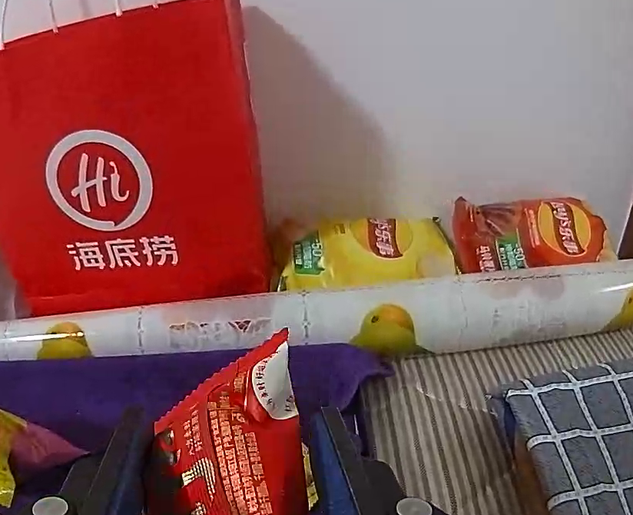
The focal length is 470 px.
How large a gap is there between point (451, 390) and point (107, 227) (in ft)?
0.962

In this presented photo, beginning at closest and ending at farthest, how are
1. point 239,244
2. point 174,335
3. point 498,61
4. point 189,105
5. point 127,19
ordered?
point 127,19 → point 189,105 → point 174,335 → point 239,244 → point 498,61

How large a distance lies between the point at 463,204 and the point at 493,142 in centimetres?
7.2

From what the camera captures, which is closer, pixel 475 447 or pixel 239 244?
pixel 475 447

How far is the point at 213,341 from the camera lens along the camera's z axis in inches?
13.17

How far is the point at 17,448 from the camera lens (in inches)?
9.31

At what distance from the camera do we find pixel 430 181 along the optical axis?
47.4 centimetres

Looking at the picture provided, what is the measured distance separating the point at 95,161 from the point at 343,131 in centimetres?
22.9

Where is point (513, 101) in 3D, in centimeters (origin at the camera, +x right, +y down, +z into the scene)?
(20.2, -15.7, 43.2)

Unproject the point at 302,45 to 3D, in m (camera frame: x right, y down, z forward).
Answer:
(-0.007, -0.187, 0.392)

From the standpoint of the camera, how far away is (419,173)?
0.469 meters

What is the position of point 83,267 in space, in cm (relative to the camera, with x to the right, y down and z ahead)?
(-19.2, 0.6, 36.1)

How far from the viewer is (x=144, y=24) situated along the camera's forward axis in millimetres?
264

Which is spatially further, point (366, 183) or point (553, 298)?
point (366, 183)

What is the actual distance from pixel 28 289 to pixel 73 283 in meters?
0.051

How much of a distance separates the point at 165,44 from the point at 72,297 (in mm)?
236

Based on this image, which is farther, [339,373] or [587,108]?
[587,108]

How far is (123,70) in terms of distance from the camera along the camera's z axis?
276 millimetres

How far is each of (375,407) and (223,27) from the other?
28.1cm

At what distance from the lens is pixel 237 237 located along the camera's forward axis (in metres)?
0.357

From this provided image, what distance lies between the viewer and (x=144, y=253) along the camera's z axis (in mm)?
355

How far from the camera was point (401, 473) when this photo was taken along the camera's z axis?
288 millimetres

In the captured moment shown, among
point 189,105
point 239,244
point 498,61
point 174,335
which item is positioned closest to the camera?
point 189,105
